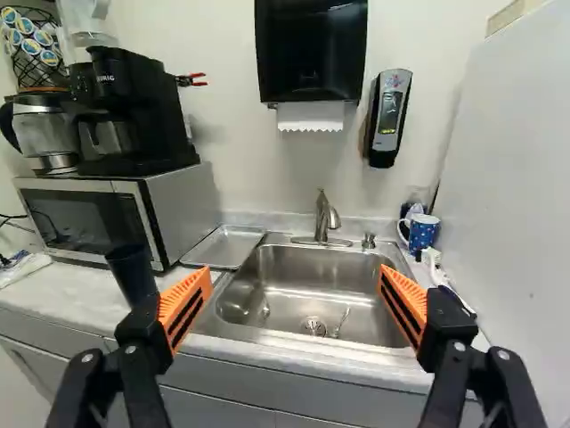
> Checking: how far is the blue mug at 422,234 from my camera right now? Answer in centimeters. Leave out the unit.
74.8
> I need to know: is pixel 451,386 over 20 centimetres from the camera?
No.
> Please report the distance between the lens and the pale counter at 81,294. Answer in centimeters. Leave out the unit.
63.0
